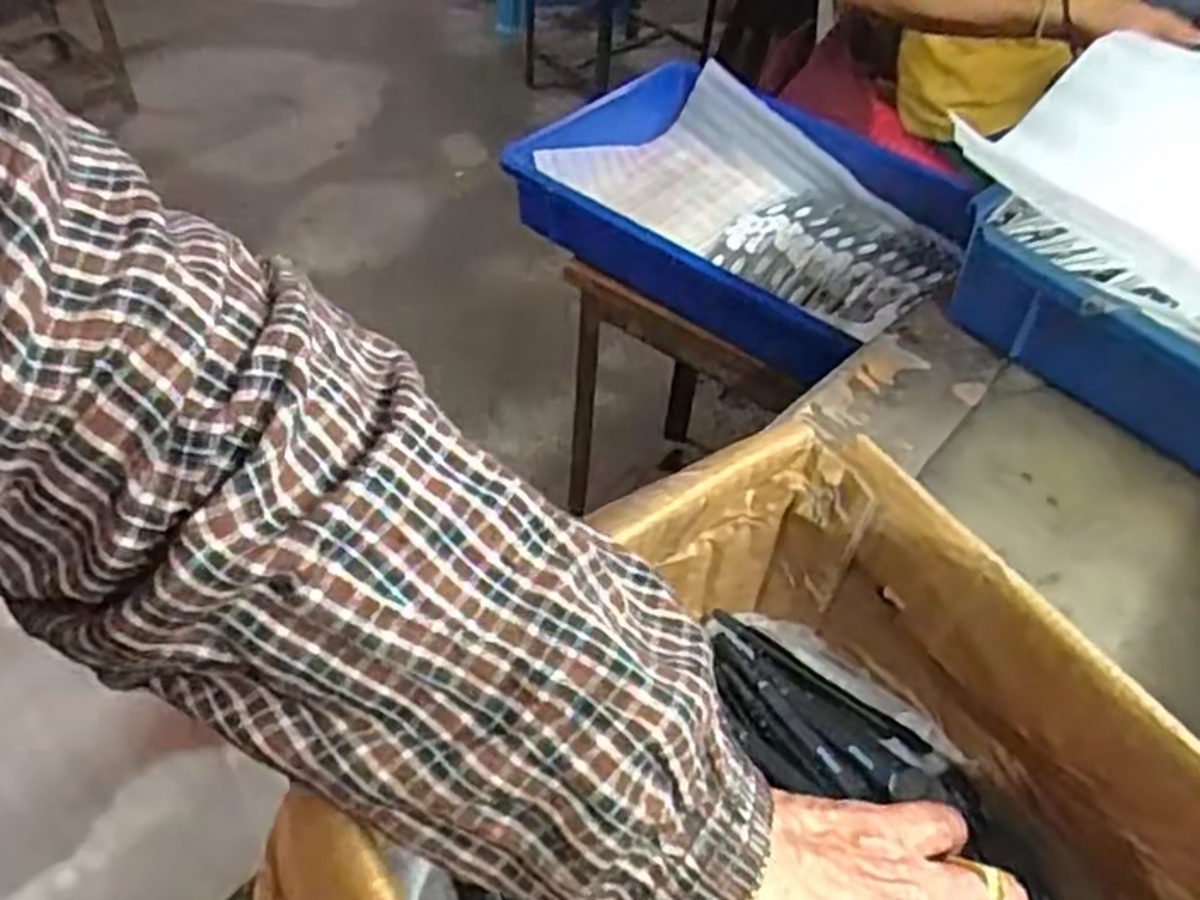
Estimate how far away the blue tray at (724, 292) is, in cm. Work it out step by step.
Endpoints: (508, 144), (861, 343)
True size ~ 39.3 cm
Apparent size = sqrt((861 - 508)**2 + (343 - 144)**2) = 405 px
Focal length ~ 960 px
Distance from the camera = focal length * true size / apparent size = 960 * 39.3 / 405 = 93.2 cm
